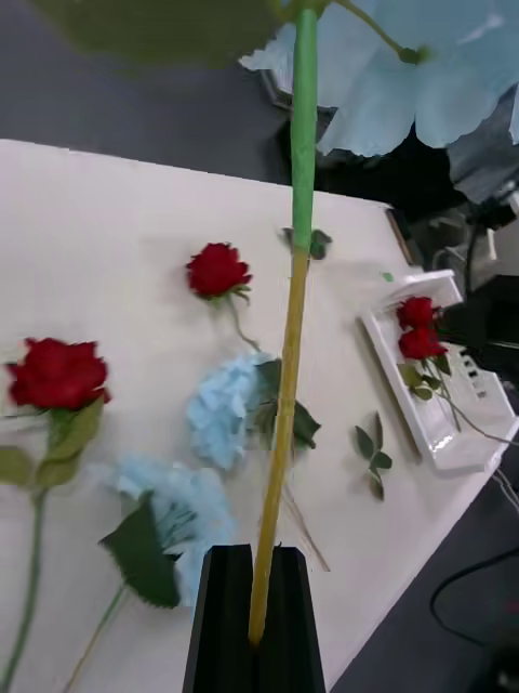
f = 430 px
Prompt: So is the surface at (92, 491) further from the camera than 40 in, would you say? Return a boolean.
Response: False

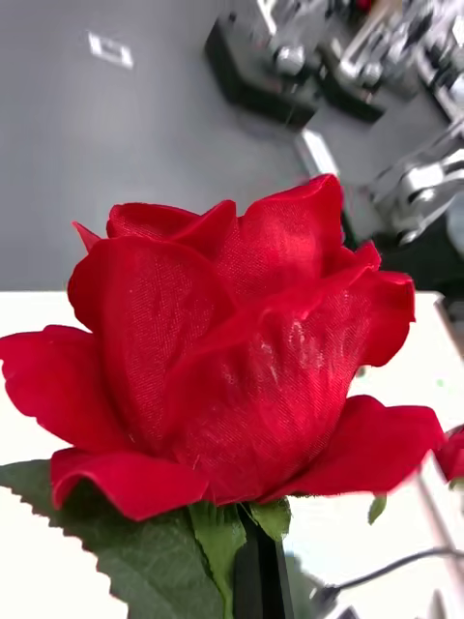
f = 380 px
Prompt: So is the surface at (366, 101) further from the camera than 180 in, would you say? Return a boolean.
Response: False

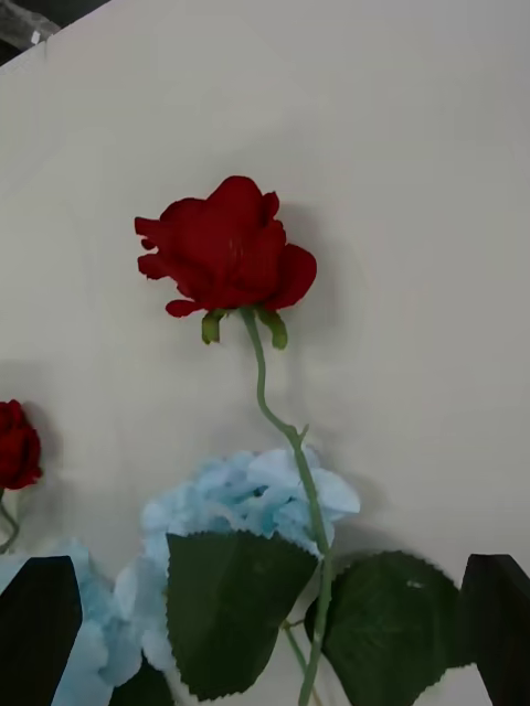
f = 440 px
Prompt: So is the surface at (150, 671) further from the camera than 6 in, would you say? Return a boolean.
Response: True

